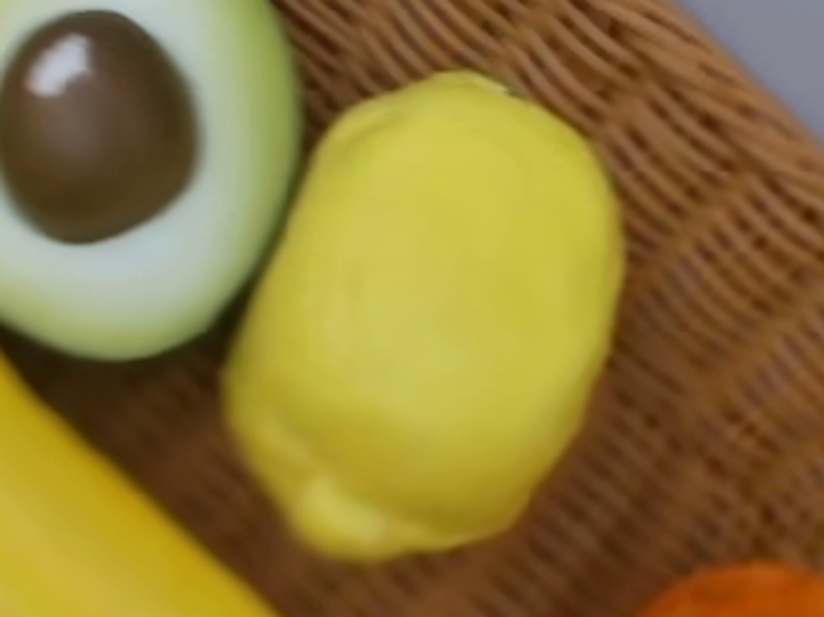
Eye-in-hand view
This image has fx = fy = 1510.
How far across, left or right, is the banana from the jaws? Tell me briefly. Around 0.057 meters left.
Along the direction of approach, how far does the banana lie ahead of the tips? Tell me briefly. Close to 0.087 meters.
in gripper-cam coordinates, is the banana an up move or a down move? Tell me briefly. The answer is down.
